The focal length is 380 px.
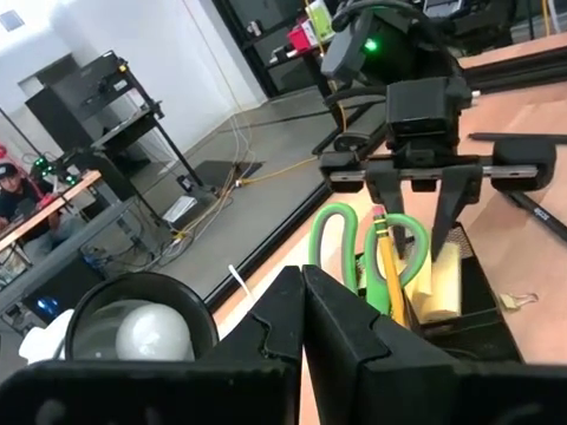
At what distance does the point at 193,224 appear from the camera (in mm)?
3314

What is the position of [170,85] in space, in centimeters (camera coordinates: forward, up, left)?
(451.1, 152.7, 136.2)

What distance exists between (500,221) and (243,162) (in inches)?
146.00

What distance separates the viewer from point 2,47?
3.54 metres

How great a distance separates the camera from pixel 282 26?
14.431 ft

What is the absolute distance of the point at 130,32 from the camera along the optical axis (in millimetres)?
4157

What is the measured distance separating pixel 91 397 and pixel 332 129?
3.55 metres

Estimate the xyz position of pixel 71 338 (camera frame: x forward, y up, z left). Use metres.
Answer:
(0.260, -0.090, 0.152)

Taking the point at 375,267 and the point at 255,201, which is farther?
the point at 255,201

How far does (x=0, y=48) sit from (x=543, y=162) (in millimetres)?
4656

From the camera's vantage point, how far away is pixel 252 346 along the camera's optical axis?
2.39 inches

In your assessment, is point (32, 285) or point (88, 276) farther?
point (88, 276)

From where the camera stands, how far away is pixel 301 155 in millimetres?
3354

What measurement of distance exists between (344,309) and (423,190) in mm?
324

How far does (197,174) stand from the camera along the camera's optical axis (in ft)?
14.31

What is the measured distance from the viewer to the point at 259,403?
0.04 metres

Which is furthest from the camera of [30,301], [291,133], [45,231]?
[291,133]

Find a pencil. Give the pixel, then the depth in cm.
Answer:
(389, 262), 25.1 cm
